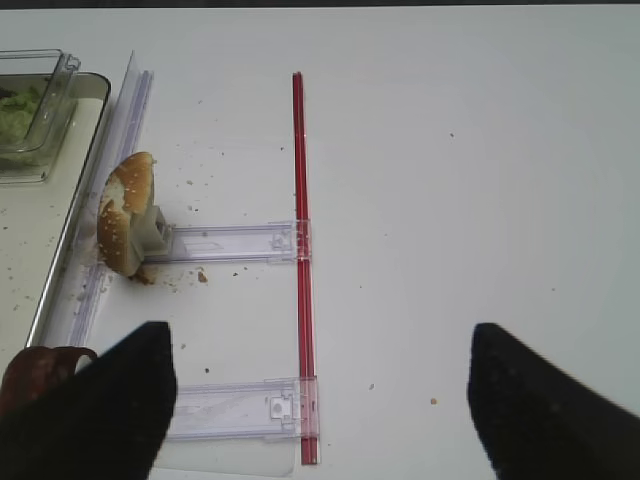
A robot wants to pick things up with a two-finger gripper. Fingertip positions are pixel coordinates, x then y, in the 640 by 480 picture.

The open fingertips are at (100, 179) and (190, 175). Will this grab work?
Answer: Yes

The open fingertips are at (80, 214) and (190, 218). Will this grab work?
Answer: Yes

